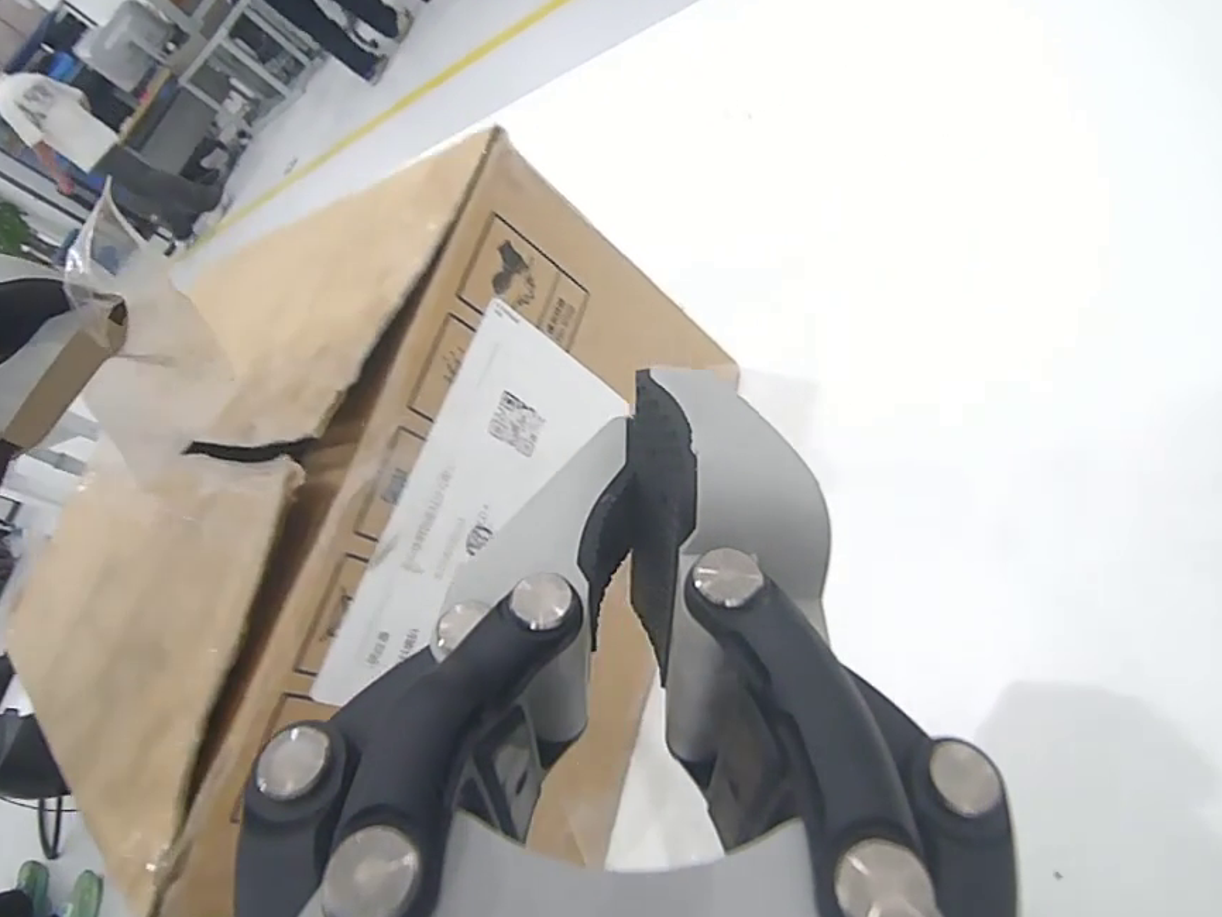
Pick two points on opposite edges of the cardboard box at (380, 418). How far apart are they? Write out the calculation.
True span ≈ 25.7 cm
Edges: (59, 759), (576, 211)
Span in pixels = √((576 - 59)² + (759 - 211)²) = 753 px
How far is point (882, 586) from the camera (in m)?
0.243
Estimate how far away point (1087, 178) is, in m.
0.259
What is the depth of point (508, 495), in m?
0.223
